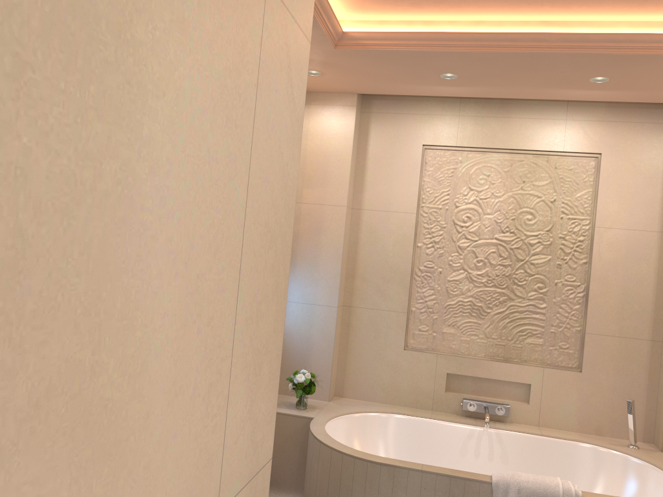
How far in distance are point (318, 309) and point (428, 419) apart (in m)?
0.96

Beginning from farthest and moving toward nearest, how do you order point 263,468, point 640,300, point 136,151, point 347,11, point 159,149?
point 640,300, point 347,11, point 263,468, point 159,149, point 136,151

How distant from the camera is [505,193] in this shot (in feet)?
11.8

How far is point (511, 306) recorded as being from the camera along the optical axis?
11.7 feet

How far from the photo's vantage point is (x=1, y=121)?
1.03 feet

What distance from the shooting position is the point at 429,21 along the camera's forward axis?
110 inches

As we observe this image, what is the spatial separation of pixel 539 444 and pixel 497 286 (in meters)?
0.95

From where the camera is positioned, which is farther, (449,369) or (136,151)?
(449,369)

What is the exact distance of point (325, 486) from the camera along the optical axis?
2.81 meters

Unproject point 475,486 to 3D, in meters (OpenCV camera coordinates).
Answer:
(0.64, 1.06, 2.55)

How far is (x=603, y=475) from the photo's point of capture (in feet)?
10.4

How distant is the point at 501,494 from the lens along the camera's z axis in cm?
249

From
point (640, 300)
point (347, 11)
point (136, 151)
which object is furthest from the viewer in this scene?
point (640, 300)

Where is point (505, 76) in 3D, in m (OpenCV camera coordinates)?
(0.93, -0.92, 3.06)

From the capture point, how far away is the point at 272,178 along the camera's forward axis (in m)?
0.76

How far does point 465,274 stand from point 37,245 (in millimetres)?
3445

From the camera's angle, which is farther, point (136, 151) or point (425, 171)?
point (425, 171)

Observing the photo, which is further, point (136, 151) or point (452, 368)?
point (452, 368)

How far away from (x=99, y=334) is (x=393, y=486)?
248cm

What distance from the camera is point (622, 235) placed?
3.42m

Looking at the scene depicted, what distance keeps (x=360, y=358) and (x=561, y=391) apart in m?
1.24

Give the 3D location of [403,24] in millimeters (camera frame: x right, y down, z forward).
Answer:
(351, -1102, 2819)

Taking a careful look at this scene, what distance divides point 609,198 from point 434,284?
1.16 m
